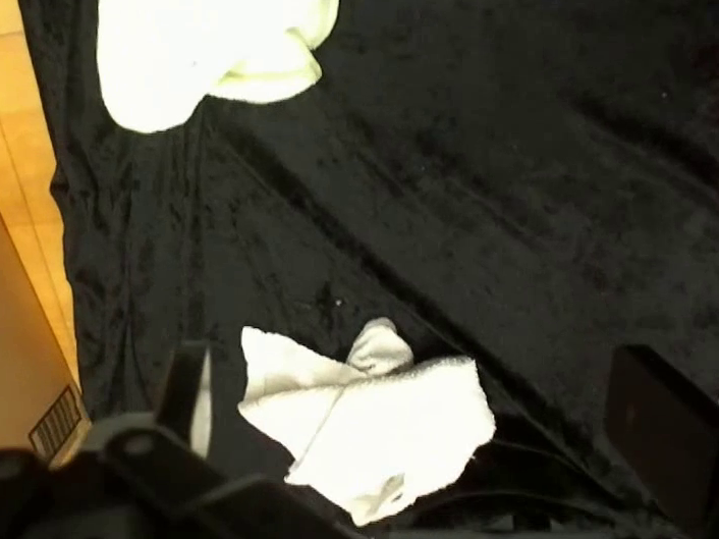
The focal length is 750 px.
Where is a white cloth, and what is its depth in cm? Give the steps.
Location: (377, 419)
Edges: (259, 429), (492, 414)
Apparent size = sqrt((492 - 259)^2 + (429 - 414)^2) = 233 px
Actual size ≈ 18.0 cm
Distance from the camera = focal length * actual size / apparent size = 750 * 18.0 / 233 = 57.9 cm
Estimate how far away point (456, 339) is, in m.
0.577
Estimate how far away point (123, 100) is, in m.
0.527
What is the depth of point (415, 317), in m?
0.575
